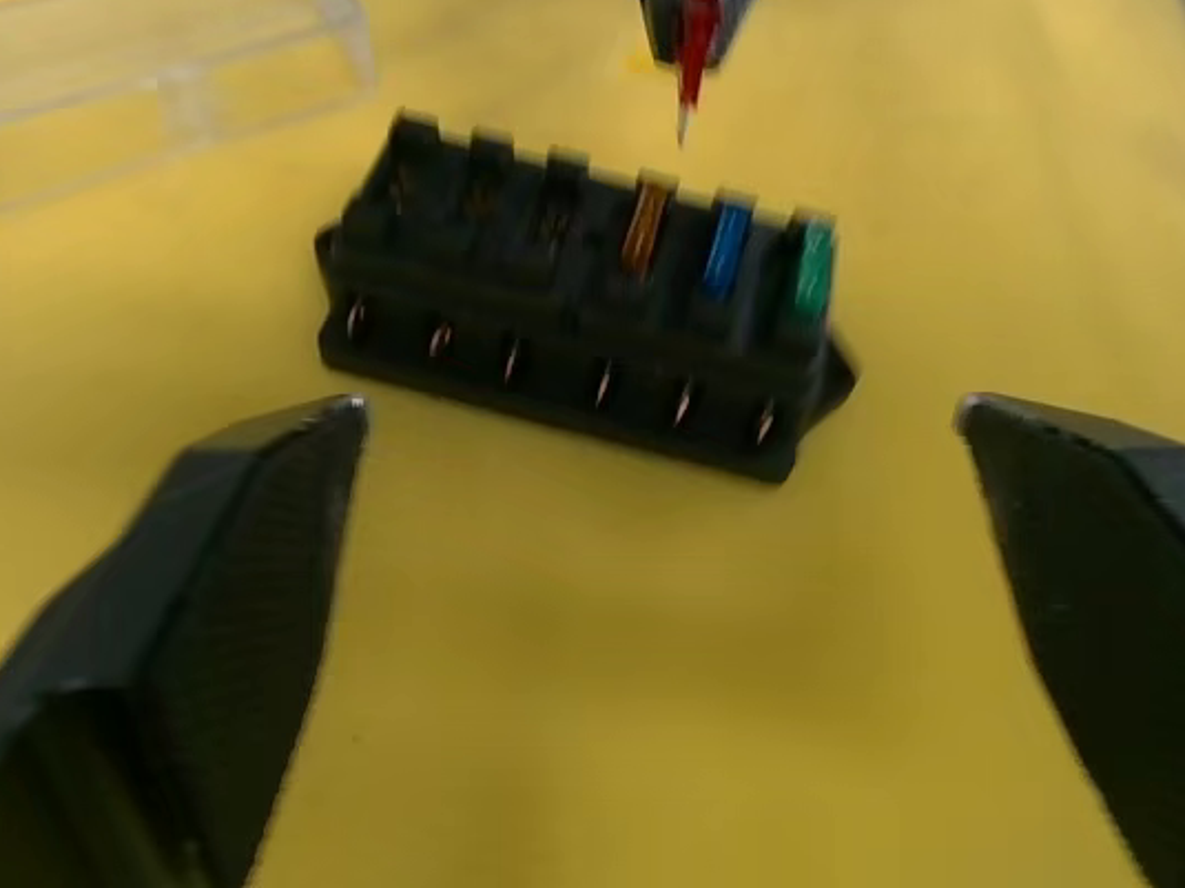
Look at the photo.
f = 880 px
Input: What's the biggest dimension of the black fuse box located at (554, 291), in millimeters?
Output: The physical length of the black fuse box located at (554, 291) comes to roughly 103 millimeters.
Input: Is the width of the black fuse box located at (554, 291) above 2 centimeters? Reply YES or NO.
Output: YES.
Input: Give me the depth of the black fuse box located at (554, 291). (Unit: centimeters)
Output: Relative to the camera, the black fuse box located at (554, 291) sits at a depth of 15.6 centimeters.
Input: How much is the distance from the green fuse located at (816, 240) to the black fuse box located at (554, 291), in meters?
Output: The segment joining the green fuse located at (816, 240) and the black fuse box located at (554, 291) has a length of 0.050 meters.
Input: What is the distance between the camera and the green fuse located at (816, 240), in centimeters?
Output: The distance between the lens and the green fuse located at (816, 240) is 16.1 centimeters.
